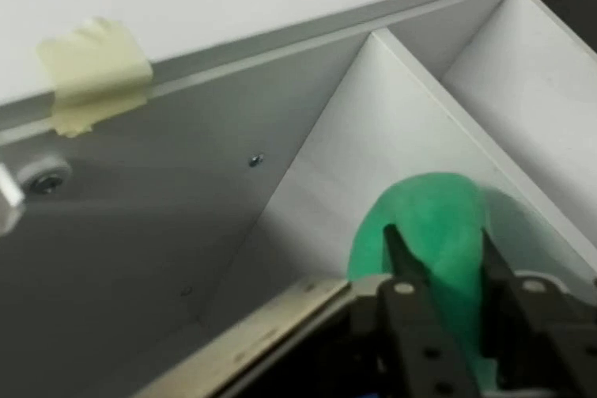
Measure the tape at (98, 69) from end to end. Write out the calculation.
True span ≈ 2.3 cm
Opposite edges: (55, 91), (141, 52)
Span in the image = √((141 − 55)² + (91 − 52)²) = 94 px
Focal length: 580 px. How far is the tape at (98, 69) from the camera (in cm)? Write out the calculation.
Distance from the camera = focal length × true span / span in the image = 580 × 2.3 / 94 = 14.2 cm
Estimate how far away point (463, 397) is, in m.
0.085
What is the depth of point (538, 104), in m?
0.305
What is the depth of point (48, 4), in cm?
13.8
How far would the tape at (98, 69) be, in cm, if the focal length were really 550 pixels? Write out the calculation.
Distance from the camera = focal length × true span / span in the image = 550 × 2.3 / 94 = 13.5 cm
